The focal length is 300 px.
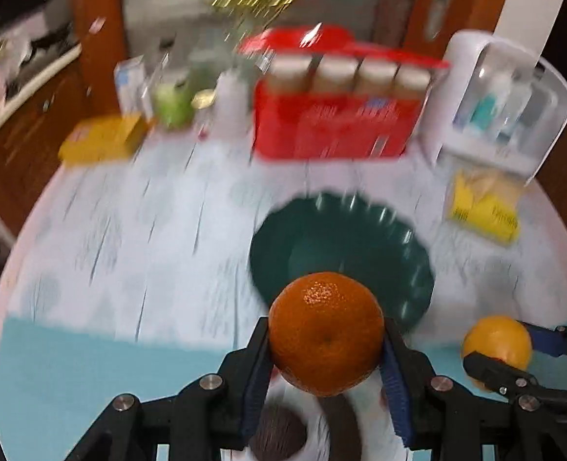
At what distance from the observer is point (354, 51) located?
1.223 feet

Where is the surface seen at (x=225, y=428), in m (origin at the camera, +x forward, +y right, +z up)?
(0.062, -0.016, -0.048)

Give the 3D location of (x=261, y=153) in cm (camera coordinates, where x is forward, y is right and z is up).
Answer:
(51.4, -4.0, 13.5)

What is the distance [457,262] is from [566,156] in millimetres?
1979

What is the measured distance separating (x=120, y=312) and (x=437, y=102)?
0.612 m

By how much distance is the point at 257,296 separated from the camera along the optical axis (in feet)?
1.193

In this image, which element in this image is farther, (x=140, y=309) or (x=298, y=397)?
(x=140, y=309)

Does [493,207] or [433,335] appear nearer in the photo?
[433,335]

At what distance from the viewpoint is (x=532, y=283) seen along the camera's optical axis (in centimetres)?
37.5

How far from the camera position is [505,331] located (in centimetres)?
15.7

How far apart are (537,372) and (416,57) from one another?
52.0 cm

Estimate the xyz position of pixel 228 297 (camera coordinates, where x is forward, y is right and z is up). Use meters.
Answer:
(0.361, -0.069, -0.082)

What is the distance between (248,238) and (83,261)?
26.2 cm

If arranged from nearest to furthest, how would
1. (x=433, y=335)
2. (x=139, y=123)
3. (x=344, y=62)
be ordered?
(x=433, y=335)
(x=344, y=62)
(x=139, y=123)

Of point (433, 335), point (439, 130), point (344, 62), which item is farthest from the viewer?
point (439, 130)

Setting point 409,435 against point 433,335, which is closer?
point 409,435

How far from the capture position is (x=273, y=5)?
47.0cm

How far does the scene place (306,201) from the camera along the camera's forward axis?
43.4 centimetres

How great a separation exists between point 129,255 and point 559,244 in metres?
0.800

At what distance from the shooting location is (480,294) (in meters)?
0.365

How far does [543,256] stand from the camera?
1.350 feet

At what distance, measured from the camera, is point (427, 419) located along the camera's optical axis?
0.191ft

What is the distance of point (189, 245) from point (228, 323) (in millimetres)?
129
